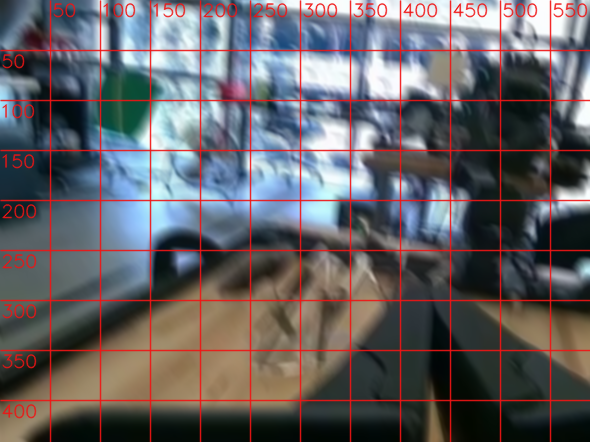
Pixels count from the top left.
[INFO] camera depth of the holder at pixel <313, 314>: 0.52 meters
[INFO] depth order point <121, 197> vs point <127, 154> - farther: point <127, 154>
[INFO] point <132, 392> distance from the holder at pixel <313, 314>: 0.17 meters
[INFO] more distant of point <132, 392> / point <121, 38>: point <121, 38>
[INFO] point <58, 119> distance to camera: 4.17 meters
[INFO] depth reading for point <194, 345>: 0.55 meters
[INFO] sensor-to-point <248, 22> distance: 4.66 meters
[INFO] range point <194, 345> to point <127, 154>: 4.74 meters
